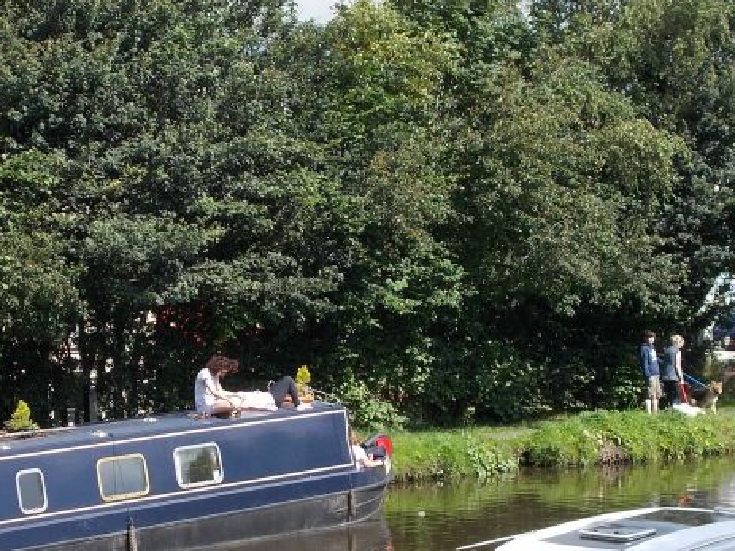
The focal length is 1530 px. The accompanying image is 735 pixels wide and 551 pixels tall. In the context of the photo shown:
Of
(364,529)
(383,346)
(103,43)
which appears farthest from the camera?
(383,346)

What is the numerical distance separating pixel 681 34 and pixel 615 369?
8.58 meters

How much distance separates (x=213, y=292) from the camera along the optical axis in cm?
3065

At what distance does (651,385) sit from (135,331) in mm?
12292

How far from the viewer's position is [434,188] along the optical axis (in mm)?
33455

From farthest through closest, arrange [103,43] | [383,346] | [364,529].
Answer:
[383,346], [103,43], [364,529]

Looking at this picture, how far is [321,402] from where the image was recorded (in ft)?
84.6

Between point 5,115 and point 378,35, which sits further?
point 378,35

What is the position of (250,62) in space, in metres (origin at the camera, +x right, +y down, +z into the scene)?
(-2.53, -4.58, 33.06)

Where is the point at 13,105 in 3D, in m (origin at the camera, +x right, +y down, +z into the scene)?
(-6.72, -3.24, 28.74)

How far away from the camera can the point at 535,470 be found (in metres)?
32.3

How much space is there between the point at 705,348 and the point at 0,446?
25.0 m

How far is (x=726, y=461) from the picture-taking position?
33.6 meters

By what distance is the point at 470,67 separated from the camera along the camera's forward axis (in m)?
36.8

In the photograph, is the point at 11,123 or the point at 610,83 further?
the point at 610,83

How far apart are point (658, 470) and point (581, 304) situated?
24.2ft

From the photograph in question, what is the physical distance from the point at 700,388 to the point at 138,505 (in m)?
19.8

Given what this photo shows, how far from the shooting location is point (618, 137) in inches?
1444

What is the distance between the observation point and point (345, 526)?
989 inches

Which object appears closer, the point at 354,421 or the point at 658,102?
the point at 354,421

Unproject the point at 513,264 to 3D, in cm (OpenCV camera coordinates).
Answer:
(326, -24, 3493)

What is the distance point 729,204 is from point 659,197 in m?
1.91

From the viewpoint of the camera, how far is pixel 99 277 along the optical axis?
29.0 meters
